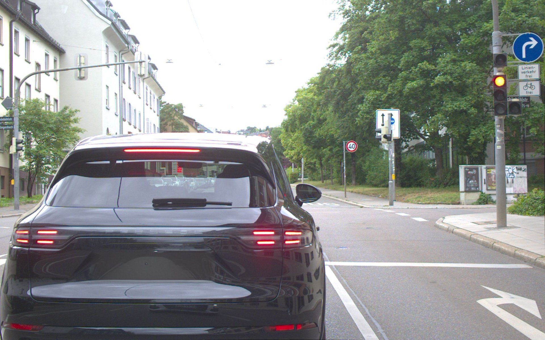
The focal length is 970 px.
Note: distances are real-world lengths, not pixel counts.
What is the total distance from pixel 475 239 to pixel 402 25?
87.7 ft

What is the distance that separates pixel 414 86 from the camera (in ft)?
137

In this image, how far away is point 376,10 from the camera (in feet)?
155

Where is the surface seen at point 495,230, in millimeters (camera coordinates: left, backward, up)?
(-4399, -19046, -1249)

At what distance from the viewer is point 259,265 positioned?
5366mm

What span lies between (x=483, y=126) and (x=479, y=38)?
4134 millimetres

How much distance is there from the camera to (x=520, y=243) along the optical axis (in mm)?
16492

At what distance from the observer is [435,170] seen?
5462 cm

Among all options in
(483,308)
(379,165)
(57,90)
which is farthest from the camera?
(379,165)

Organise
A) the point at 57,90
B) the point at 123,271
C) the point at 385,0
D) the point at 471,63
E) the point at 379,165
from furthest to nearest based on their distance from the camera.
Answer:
the point at 379,165, the point at 57,90, the point at 385,0, the point at 471,63, the point at 123,271

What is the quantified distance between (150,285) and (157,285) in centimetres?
4

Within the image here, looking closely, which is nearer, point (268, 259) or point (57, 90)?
point (268, 259)

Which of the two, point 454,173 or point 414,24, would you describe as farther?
point 454,173

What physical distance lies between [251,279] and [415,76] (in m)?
37.3

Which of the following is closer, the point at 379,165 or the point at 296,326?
the point at 296,326

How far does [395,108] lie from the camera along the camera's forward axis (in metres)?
41.6

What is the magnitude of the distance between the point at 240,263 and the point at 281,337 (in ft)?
1.59

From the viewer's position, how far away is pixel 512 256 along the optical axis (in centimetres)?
1567

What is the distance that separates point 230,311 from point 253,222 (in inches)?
19.8

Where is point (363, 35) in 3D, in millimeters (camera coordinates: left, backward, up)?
(-4871, -50977, 6827)

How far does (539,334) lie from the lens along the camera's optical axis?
8583 mm

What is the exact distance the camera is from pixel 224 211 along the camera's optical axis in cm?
535

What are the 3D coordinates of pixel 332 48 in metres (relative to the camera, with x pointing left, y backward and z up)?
(-4.03, -63.53, 7.67)
